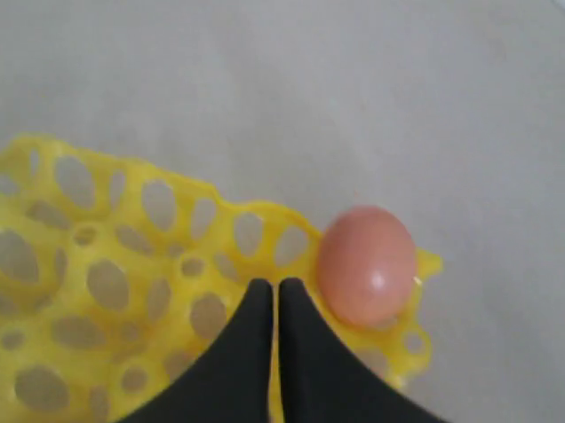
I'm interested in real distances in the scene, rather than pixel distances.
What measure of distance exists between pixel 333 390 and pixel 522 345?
20.0 cm

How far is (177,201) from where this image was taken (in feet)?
0.834

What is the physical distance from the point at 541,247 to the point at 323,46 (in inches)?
8.57

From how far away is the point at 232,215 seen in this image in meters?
0.245

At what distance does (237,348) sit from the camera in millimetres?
84

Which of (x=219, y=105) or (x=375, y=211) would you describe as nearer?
(x=375, y=211)

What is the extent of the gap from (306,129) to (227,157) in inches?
2.33

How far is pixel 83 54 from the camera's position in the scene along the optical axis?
332 mm

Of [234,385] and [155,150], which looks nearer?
[234,385]

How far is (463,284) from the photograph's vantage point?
9.65 inches

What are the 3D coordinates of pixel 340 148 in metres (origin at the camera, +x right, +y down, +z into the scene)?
(0.039, -0.043, 0.293)

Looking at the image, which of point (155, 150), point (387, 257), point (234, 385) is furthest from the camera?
point (155, 150)

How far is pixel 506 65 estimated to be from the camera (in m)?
0.355

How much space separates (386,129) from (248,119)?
0.320 ft

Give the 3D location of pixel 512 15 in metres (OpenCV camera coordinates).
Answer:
(0.208, -0.178, 0.394)

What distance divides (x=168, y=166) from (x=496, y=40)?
297 millimetres

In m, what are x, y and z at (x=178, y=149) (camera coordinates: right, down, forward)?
(-0.068, -0.041, 0.284)

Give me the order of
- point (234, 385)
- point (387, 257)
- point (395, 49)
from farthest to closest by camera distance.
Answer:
point (395, 49), point (387, 257), point (234, 385)

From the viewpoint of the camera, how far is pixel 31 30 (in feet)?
1.135

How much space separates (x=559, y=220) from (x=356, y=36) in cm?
20.8

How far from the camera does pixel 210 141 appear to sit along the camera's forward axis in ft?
0.950

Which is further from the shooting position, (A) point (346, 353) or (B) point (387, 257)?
(B) point (387, 257)

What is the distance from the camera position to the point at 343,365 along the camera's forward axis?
0.256 feet
